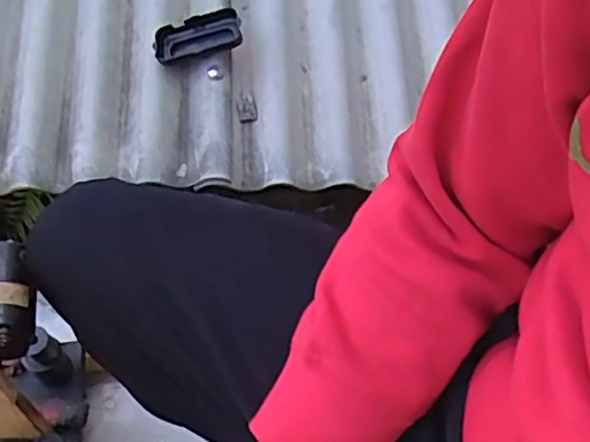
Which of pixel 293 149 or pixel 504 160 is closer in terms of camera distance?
pixel 504 160

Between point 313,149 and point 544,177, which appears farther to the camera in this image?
point 313,149

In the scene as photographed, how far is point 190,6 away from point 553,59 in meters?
0.69

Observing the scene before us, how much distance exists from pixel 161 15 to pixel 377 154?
35.9 cm

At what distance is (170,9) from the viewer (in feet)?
2.95

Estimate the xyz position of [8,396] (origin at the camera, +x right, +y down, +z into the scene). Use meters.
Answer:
(-0.257, 0.158, 0.573)

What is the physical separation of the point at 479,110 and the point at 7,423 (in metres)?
0.54

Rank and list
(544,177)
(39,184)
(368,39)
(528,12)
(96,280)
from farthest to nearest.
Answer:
(368,39), (39,184), (96,280), (544,177), (528,12)

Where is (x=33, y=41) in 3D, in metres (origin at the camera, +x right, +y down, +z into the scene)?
(-0.330, -0.227, 0.819)

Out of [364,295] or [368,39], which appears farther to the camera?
[368,39]

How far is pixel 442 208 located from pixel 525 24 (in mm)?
128

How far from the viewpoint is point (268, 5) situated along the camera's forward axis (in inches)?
35.84

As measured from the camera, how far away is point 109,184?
60.8 cm

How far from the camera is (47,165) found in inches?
30.19

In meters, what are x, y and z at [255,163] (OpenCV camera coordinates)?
(-0.048, -0.070, 0.794)

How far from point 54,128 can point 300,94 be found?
311 millimetres

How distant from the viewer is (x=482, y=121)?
37.5 cm

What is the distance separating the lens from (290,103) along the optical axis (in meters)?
0.84

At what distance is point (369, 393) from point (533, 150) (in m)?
0.18

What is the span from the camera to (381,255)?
449 mm

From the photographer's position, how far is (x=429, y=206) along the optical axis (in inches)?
17.18

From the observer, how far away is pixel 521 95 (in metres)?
0.35

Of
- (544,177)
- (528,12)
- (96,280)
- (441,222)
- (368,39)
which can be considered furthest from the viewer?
(368,39)
